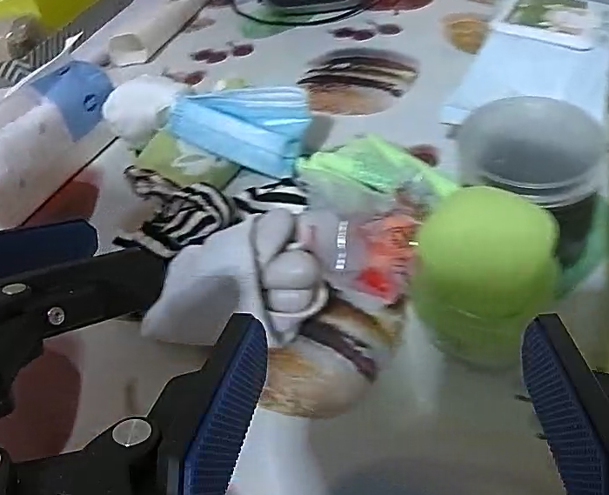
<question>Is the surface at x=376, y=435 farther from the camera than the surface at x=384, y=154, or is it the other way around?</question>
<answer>The surface at x=384, y=154</answer>
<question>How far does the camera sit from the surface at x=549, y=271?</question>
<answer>~7.0 inches</answer>
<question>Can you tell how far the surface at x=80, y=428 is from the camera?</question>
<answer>~9.2 inches</answer>
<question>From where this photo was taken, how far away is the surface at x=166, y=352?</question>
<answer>~10.1 inches</answer>
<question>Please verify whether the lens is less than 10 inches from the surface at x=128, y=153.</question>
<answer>No</answer>
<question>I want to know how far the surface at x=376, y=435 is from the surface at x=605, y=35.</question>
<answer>~10.1 inches</answer>
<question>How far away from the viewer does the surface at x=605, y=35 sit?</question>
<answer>~10.4 inches</answer>
